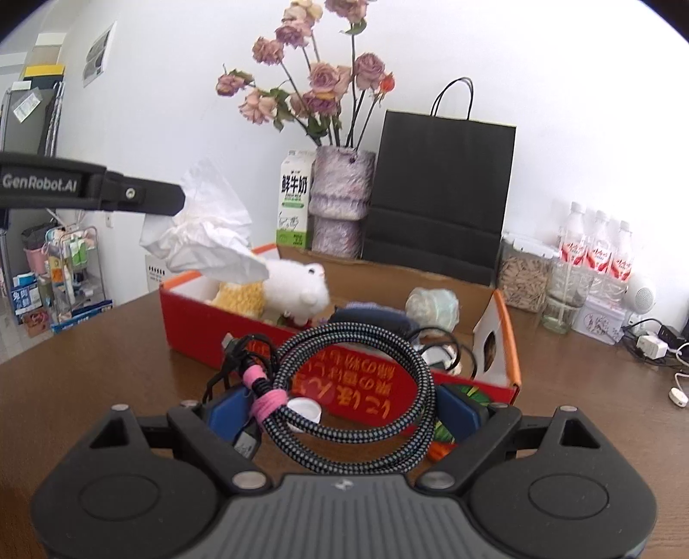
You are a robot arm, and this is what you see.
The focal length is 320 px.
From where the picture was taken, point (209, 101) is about 31 in away.
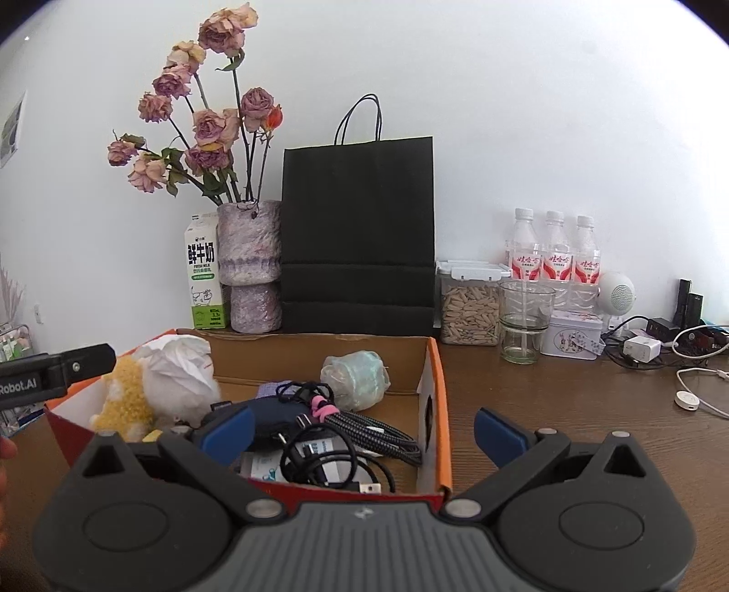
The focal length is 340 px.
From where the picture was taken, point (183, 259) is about 28 in away.
